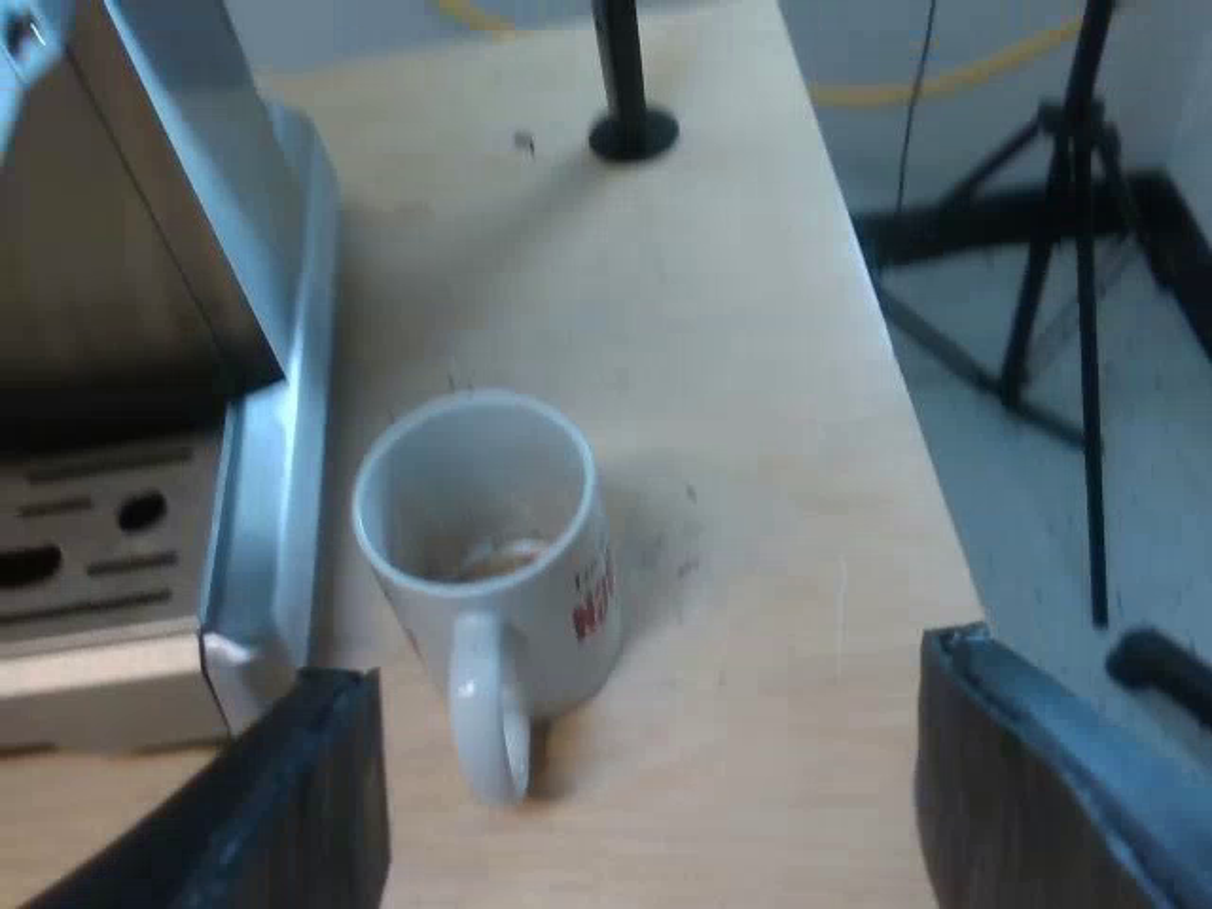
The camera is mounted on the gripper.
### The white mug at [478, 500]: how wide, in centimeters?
7.4

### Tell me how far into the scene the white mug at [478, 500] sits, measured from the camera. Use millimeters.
443

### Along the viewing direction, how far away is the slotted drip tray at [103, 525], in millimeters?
441

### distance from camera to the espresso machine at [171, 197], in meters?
0.414

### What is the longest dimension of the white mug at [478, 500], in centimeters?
12.3

